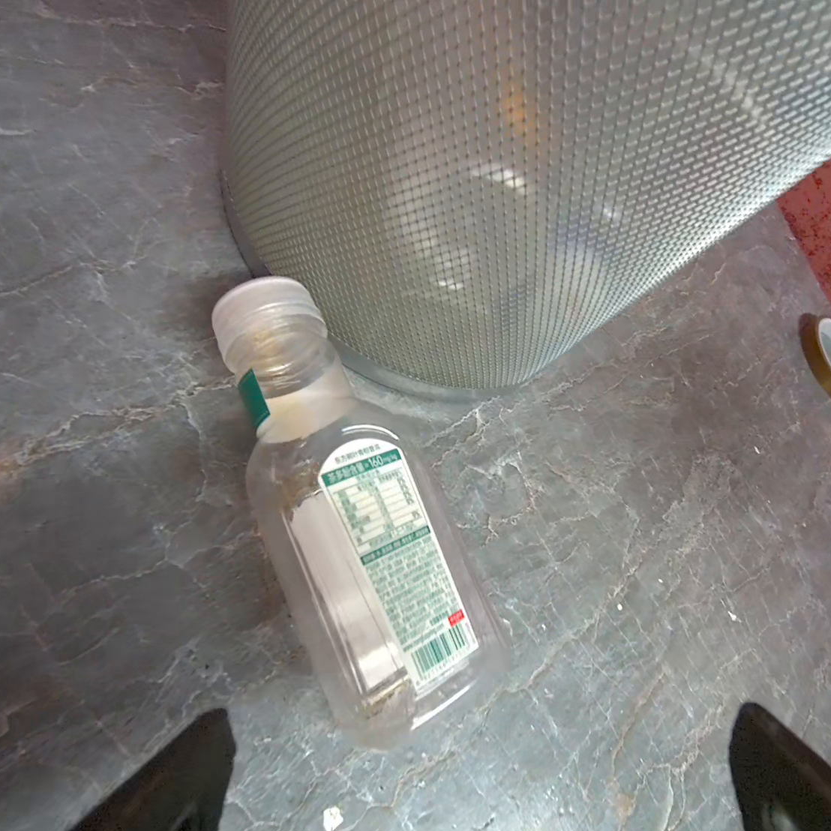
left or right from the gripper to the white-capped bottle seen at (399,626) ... left
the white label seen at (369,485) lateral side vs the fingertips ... left
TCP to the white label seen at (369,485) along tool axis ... 8.7 cm
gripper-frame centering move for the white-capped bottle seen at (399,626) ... left 2.4 cm, down 3.1 cm
